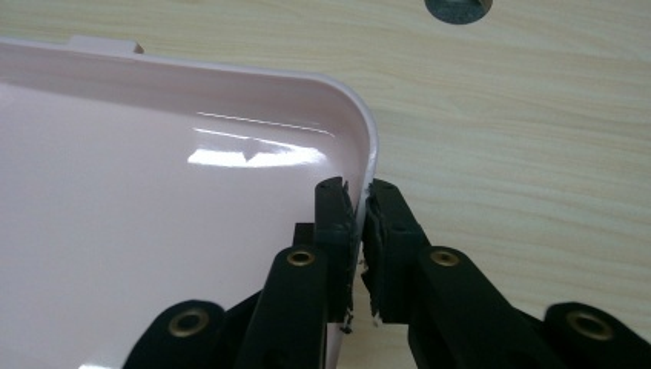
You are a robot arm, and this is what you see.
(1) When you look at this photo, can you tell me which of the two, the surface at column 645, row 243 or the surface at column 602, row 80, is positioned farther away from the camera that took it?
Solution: surface at column 602, row 80
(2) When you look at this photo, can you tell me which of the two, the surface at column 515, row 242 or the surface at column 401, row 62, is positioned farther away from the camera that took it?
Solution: surface at column 401, row 62
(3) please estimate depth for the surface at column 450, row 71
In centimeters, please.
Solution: 23.5
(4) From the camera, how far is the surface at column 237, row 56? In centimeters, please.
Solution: 25.7
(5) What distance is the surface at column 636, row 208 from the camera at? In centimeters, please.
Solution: 19.8
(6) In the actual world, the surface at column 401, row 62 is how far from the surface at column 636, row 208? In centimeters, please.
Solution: 17.2
